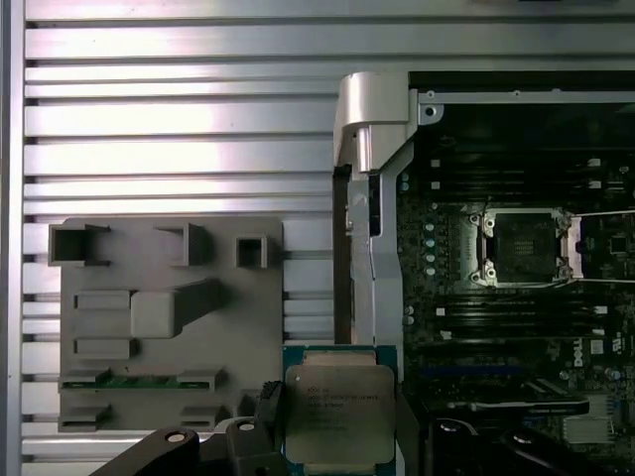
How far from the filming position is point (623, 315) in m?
0.369

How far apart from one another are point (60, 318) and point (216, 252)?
0.169 meters

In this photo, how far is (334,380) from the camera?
0.153 meters

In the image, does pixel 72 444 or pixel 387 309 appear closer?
pixel 387 309

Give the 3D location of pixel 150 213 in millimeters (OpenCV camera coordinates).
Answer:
(-166, -30, 393)

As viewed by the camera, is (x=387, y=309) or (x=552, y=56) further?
(x=552, y=56)

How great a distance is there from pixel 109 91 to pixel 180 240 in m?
0.170

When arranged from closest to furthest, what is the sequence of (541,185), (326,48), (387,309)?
(387,309)
(541,185)
(326,48)

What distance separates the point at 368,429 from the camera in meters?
0.152

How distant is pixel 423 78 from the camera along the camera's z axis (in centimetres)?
22.2

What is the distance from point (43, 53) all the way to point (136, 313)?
0.329 m

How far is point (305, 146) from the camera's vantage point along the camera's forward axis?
39.2cm

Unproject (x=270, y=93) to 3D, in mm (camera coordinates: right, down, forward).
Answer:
(-46, -150, 394)

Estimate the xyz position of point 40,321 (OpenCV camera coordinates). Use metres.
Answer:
(-0.277, 0.079, 0.390)

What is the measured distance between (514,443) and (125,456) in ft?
0.328

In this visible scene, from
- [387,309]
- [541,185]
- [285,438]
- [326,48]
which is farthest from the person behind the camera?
[326,48]

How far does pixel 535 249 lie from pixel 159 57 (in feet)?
1.364

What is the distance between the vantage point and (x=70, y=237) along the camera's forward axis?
36.7 centimetres

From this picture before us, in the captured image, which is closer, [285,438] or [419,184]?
[285,438]

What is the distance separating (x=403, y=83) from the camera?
0.728ft

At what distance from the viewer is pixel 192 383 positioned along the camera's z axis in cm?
36.0

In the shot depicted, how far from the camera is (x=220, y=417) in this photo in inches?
14.45

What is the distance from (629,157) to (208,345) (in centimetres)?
44.5
